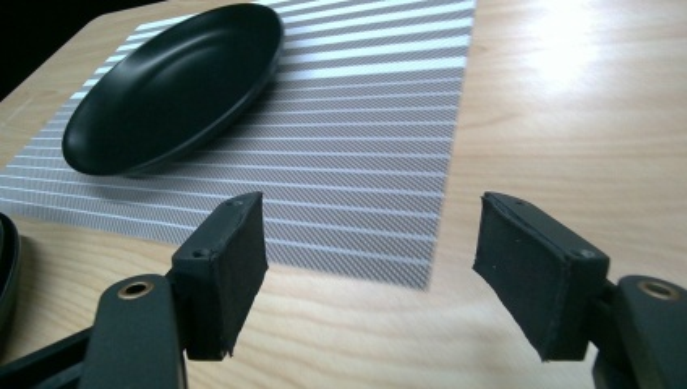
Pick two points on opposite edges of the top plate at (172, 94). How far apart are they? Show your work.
Physical size: about 20.4 cm
Edges: (65, 156), (282, 29)
Size in the image = sqrt((282 - 65)^2 + (156 - 29)^2) = 251 px
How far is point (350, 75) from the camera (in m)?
0.26
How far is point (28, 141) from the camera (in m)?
0.39
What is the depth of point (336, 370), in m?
0.15
